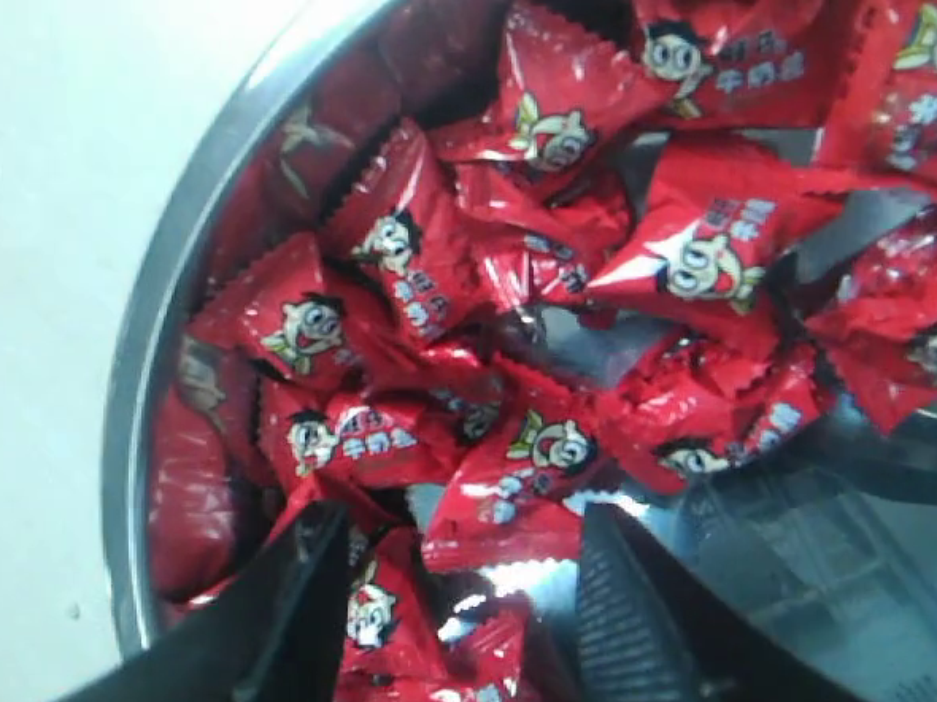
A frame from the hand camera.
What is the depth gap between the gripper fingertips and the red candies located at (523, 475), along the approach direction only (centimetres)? 1.6
